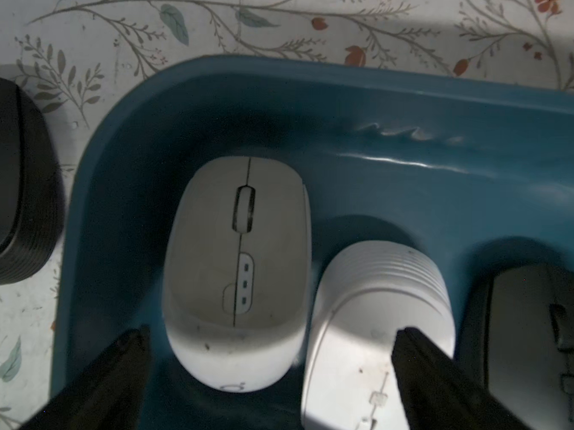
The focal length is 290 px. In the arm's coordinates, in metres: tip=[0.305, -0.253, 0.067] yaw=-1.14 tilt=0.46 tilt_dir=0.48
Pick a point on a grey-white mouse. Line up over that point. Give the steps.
Grey-white mouse: pixel (237, 262)
Going straight down, the gripper lands at: (269, 316)
Offset right in the image ≈ -0.012 m
Offset up in the image ≈ 0.020 m
Image right, in the arm's axes = (cos(yaw), sin(yaw)) = (cos(-1.14), sin(-1.14)) = (0.418, -0.909)
Image up, in the arm's axes = (-sin(yaw), cos(yaw)) = (0.909, 0.418)
Move = offset right × image right + offset up × image up = -0.012 × (0.418, -0.909) + 0.020 × (0.909, 0.418) = (0.013, 0.019) m
New position = tip + move = (0.305, -0.253) + (0.013, 0.019) = (0.318, -0.234) m
Distance to move = √(0.013² + 0.019²) = 0.023 m
Lined up before moving (within 0.02 m)? 0.023 ≥ 0.02, so no
